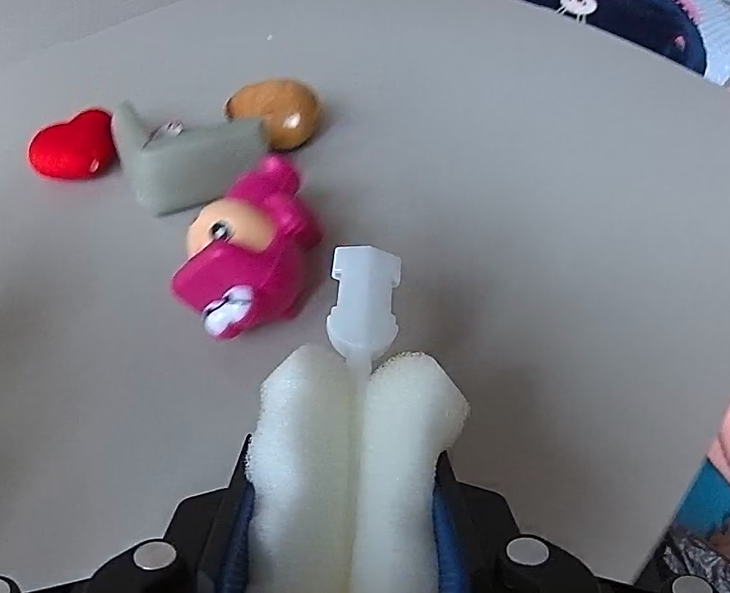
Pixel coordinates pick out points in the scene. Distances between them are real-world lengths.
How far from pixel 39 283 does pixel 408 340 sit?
150mm

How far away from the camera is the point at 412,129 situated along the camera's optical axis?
0.269m

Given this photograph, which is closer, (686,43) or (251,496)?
(251,496)

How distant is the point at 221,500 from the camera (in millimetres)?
91

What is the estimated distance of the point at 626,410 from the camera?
16.5cm

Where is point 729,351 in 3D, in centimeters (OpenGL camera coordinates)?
(14.0, -2.0, -17.9)

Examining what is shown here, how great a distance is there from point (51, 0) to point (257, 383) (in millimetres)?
388

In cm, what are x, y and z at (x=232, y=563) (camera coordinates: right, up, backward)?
(-2.0, -4.1, -7.7)

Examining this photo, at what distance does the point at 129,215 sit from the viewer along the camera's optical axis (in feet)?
0.739

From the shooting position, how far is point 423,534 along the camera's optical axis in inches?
3.60

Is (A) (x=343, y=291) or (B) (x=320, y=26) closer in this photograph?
(A) (x=343, y=291)

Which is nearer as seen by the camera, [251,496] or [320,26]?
[251,496]

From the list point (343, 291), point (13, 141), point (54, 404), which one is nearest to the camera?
point (343, 291)

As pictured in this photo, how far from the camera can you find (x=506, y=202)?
0.761ft

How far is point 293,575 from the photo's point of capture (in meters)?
0.085

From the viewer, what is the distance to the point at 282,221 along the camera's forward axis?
0.171 meters

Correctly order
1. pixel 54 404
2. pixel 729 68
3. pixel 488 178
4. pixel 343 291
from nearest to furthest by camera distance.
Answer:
pixel 343 291
pixel 54 404
pixel 488 178
pixel 729 68

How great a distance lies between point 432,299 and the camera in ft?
0.640

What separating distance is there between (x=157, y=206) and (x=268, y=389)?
0.443ft

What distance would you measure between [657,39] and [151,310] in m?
0.573

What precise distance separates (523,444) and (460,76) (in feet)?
0.766

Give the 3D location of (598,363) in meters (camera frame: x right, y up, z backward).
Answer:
(0.080, -0.022, -0.177)

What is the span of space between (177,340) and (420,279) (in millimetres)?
89
